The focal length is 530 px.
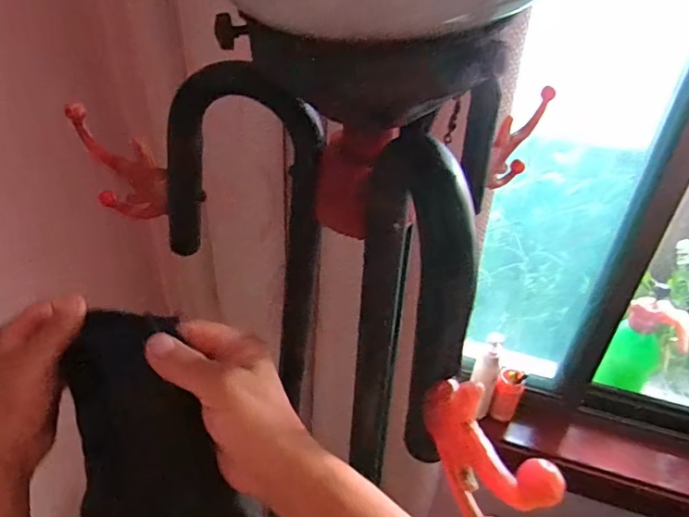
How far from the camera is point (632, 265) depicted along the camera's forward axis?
0.87m

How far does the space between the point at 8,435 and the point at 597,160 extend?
123.2cm

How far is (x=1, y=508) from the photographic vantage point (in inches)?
11.46

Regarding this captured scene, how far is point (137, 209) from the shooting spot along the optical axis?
1.045ft

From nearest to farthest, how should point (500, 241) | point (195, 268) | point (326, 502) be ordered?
point (326, 502) < point (195, 268) < point (500, 241)

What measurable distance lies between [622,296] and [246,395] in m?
0.81

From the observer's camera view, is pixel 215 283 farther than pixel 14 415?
Yes

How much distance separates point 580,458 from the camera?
1.09 m

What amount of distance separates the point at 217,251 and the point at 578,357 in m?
0.72

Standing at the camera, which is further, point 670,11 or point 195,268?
point 670,11

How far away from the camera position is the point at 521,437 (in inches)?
42.35

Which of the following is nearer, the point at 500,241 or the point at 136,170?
the point at 136,170

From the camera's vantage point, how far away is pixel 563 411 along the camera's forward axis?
1087 mm

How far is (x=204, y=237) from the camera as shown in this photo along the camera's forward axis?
740 millimetres

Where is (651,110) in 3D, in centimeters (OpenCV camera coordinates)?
(63.0, -30.4, 110.5)

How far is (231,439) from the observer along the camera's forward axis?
0.945 feet

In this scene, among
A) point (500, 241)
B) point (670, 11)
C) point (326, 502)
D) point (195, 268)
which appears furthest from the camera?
point (500, 241)

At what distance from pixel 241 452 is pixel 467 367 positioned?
2.695 feet

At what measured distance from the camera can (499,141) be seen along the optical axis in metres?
0.35

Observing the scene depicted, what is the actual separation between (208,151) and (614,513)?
3.407 ft

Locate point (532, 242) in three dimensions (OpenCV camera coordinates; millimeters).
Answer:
(510, -44, 1458)

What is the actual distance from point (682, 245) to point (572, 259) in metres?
0.24

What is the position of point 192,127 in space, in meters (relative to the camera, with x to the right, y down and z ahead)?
(-0.081, -0.069, 0.279)
